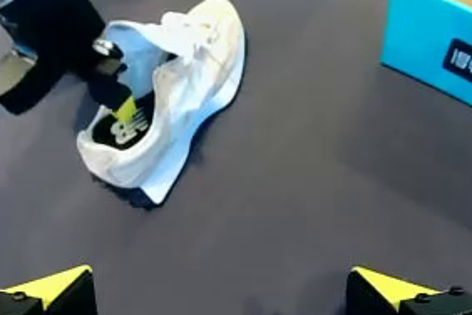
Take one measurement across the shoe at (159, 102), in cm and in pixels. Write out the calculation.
True size ≈ 21.1 cm
Edge pixels: (138, 187), (183, 14)
Apparent size = sqrt((183 - 138)^2 + (187 - 14)^2) = 179 px
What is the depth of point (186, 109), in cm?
38.9
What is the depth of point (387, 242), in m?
0.331
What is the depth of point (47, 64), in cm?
25.4
